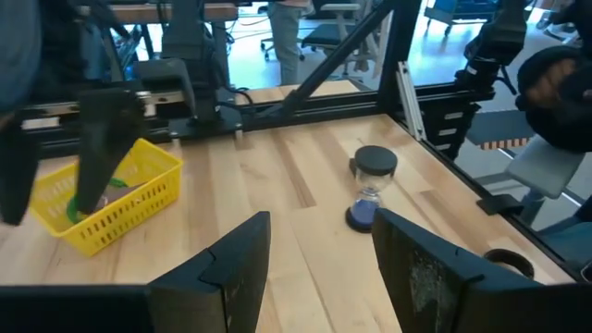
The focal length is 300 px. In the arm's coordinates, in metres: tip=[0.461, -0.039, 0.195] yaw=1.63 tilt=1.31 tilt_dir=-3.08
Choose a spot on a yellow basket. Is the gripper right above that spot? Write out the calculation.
Yellow basket: at (151, 166)
Spot straight below the gripper: below the image
Gap right in the image ~ -0.220 m
Gap up in the image ~ 0.271 m
Image right, in the arm's axes = (cos(yaw), sin(yaw)) = (cos(1.63), sin(1.63)) = (-0.059, 0.998)
Image up, in the arm's axes = (-sin(yaw), cos(yaw)) = (-0.998, -0.059)
Move = gap right * image right + gap up * image up = -0.220 * (-0.059, 0.998) + 0.271 * (-0.998, -0.059) = (-0.257, -0.236) m
Goal = tip + move = (0.461, -0.039) + (-0.257, -0.236) = (0.204, -0.275) m
Distance to move = sqrt((-0.257)**2 + (-0.236)**2) = 0.349 m
Lined up (within 0.02 m)? 0.349 >= 0.02, so no
